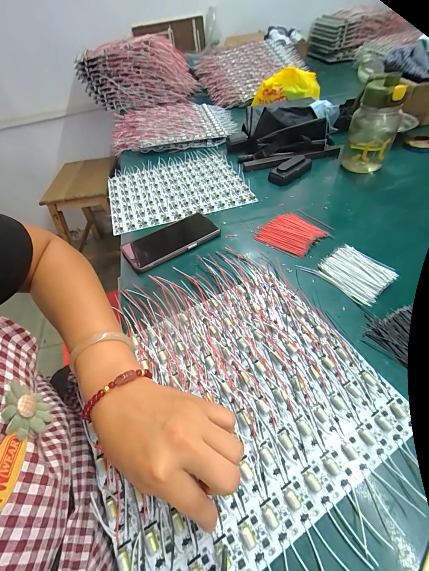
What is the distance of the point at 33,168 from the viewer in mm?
1254

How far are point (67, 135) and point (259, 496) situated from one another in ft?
4.864

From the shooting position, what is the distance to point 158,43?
2.939ft

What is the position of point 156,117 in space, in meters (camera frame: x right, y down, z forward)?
(-0.181, -0.527, 0.800)

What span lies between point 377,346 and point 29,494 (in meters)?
0.340

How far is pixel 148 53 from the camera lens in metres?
0.909

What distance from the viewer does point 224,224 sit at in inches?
18.83

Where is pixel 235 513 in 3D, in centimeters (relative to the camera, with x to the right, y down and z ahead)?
(1.8, 19.0, 21.3)

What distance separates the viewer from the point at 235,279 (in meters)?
0.384

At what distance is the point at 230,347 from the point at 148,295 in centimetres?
14.1

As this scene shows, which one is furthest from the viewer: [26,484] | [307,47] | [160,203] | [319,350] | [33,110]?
[33,110]

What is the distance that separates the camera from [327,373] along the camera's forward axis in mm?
280

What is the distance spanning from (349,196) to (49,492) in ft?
2.004

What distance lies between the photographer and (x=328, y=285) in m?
0.364

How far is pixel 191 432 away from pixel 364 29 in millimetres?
1233

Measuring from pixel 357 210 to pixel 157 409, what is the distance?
517 millimetres

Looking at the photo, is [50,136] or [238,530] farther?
[50,136]

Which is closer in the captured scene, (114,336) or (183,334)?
(114,336)

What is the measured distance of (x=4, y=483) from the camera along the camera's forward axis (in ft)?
0.488

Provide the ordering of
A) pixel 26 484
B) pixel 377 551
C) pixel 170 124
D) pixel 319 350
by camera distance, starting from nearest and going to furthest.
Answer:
pixel 26 484, pixel 377 551, pixel 319 350, pixel 170 124

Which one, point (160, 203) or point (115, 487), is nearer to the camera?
point (115, 487)

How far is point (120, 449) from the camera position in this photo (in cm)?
19.1

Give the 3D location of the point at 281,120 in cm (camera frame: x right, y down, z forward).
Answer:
(15.4, -37.9, 58.6)
